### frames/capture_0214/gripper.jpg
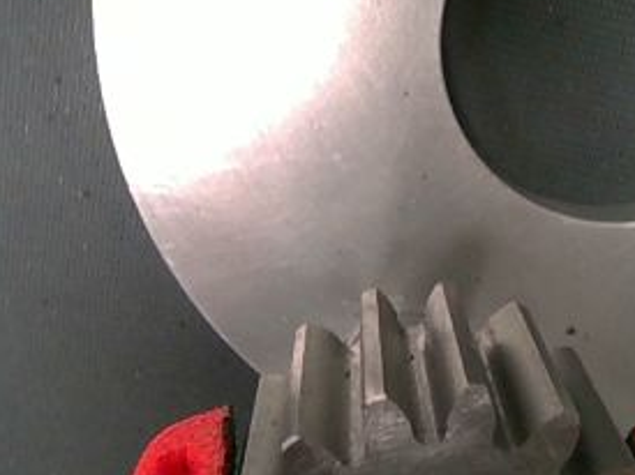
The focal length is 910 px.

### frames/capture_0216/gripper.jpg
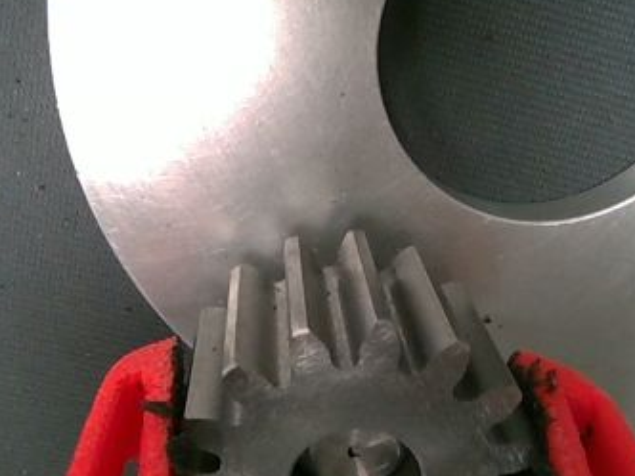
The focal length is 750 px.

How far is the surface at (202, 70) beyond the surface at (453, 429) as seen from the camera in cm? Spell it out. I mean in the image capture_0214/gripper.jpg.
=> four centimetres
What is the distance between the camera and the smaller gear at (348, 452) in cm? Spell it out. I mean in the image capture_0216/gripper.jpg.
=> nine centimetres
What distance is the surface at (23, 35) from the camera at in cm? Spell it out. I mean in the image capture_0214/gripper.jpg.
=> twelve centimetres
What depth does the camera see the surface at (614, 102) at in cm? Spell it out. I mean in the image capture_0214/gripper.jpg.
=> twelve centimetres
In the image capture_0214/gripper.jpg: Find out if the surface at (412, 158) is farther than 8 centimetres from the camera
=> yes
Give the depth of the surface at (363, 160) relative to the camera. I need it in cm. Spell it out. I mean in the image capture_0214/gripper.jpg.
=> twelve centimetres
